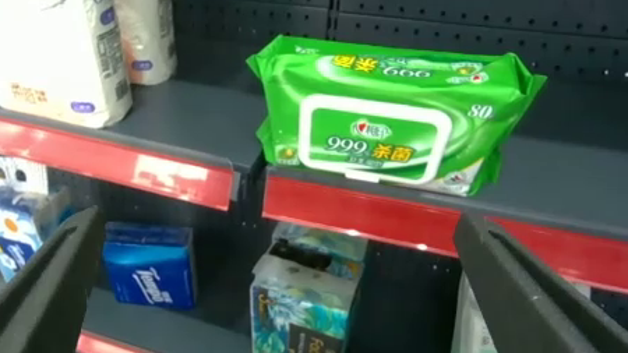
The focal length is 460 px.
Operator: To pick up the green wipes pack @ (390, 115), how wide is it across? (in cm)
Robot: roughly 10.8 cm
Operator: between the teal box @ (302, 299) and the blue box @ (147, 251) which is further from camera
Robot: the blue box
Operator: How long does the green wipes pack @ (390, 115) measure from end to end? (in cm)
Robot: roughly 18.7 cm
